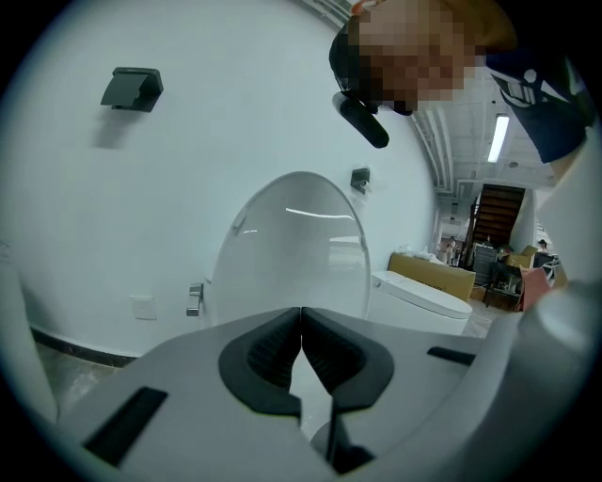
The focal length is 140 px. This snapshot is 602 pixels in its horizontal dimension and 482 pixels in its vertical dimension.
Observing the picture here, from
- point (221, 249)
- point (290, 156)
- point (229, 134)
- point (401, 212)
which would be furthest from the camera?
point (401, 212)

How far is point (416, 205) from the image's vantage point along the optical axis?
1736 mm

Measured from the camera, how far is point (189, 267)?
1.367ft

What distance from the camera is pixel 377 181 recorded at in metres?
0.773

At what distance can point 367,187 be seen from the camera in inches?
31.33

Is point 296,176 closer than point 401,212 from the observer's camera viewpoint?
Yes

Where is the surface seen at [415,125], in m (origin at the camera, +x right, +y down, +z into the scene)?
(1.844, -1.821, 1.574)

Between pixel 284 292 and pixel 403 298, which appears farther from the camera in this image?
pixel 403 298

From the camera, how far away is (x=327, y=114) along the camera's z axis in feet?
2.175

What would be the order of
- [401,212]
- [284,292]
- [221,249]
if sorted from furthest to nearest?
[401,212]
[284,292]
[221,249]

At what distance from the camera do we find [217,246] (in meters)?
0.468

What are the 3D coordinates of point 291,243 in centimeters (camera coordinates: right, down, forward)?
(-2.0, 1.1, 26.3)

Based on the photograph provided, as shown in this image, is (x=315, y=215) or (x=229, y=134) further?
(x=229, y=134)

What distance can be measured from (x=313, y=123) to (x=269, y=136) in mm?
280

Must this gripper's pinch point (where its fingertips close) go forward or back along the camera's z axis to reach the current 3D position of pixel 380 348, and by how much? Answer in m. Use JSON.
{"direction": "back", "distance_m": 0.059}

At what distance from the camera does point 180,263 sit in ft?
1.301

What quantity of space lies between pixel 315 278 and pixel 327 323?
21.6 cm

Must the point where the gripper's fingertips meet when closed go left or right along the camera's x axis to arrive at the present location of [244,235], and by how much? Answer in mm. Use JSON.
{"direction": "left", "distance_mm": 98}

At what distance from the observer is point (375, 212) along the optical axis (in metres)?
1.060

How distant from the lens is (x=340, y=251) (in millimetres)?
327

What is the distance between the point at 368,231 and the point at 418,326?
0.730m

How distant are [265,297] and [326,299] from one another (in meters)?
0.145

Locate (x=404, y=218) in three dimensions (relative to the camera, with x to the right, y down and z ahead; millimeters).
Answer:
(1247, -226, 1494)

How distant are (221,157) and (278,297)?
0.502 m

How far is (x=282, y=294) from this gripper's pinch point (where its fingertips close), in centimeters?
15.7

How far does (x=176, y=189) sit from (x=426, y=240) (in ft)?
12.168

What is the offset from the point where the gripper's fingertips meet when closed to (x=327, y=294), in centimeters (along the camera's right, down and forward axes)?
(5.1, 7.5, 19.7)
